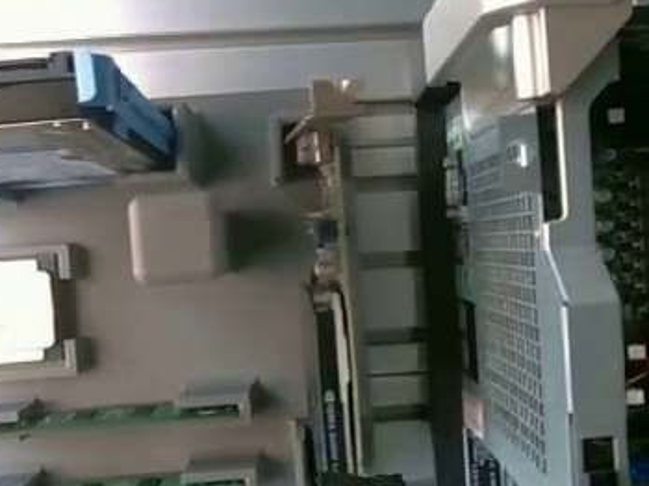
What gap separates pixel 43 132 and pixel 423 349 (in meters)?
0.224

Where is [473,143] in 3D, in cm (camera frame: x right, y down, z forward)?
(6.4, -4.2, 31.2)

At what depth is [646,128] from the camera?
1.196 ft

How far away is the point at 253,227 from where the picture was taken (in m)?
0.373

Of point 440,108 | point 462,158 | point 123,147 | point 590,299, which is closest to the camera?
point 590,299

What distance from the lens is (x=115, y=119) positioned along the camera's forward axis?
0.799 feet

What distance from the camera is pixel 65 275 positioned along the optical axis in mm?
360

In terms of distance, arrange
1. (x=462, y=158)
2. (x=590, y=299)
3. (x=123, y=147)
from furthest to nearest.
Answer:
(x=462, y=158), (x=123, y=147), (x=590, y=299)

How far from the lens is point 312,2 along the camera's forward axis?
382 millimetres

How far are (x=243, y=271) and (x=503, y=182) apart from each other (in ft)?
0.514

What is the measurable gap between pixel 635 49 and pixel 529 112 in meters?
0.168

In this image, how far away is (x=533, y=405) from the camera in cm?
25.1

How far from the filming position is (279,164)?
13.29 inches

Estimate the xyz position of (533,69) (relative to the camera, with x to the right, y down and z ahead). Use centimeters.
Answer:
(6.4, -5.3, 22.2)

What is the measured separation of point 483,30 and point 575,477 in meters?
0.142

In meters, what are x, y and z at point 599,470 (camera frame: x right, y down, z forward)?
(0.081, 0.067, 0.215)

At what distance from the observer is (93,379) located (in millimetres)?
370

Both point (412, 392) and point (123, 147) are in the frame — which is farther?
point (412, 392)

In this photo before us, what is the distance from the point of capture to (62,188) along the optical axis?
0.371 m

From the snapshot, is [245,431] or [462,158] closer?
[462,158]

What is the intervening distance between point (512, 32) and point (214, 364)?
22.4 cm

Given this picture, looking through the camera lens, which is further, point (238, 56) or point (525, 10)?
point (238, 56)

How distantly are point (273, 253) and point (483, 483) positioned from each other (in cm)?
15.6
